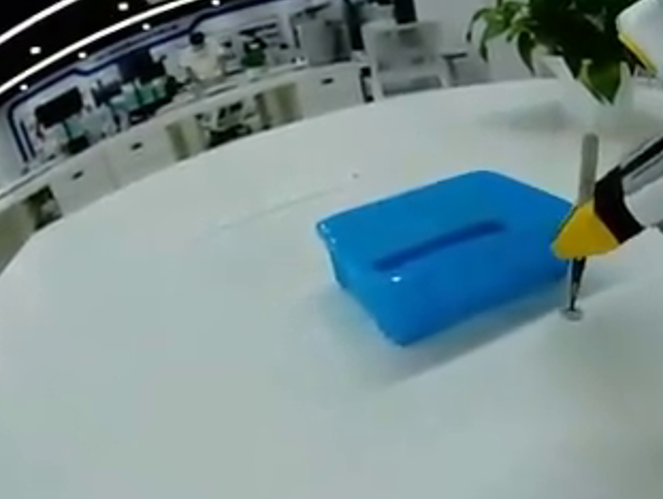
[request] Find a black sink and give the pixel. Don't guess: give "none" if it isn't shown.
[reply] none
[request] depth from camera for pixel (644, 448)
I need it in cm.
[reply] 17 centimeters
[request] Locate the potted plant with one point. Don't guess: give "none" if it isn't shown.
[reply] (570, 13)
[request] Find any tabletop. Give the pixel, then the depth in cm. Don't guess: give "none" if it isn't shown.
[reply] (231, 453), 23 centimeters
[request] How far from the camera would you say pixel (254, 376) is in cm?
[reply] 29 centimeters
